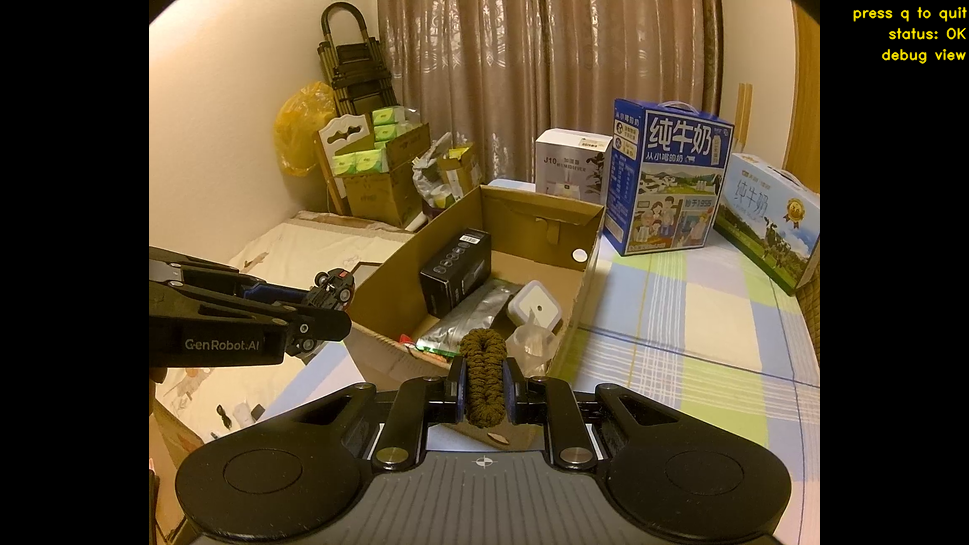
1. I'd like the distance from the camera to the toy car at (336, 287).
18.6cm
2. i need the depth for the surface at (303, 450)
5.2cm
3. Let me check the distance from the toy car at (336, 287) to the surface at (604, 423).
17.3cm
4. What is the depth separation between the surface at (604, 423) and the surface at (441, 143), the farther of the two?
115.2cm
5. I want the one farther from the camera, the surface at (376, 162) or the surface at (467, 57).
The surface at (467, 57)
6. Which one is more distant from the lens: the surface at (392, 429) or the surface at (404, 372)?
The surface at (404, 372)
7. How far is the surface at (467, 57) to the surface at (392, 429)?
185.8cm
